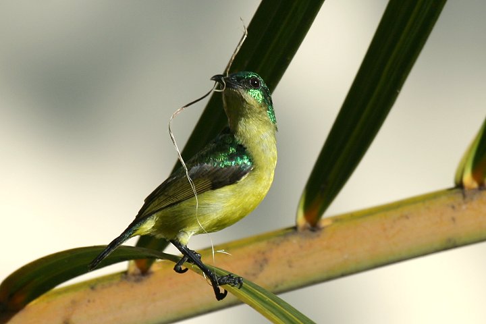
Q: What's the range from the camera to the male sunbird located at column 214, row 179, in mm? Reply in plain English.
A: Maybe 396 mm.
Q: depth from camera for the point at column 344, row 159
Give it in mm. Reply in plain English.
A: Depth: 383 mm.
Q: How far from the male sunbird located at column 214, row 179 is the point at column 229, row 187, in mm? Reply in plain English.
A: Best guess: 6 mm.
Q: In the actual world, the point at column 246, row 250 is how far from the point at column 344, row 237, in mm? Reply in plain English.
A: Around 35 mm.
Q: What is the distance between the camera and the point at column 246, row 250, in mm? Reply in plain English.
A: About 377 mm.
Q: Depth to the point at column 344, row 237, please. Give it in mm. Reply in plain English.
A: Its depth is about 375 mm.
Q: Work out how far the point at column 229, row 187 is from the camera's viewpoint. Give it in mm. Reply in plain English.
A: It's roughly 395 mm from the lens.
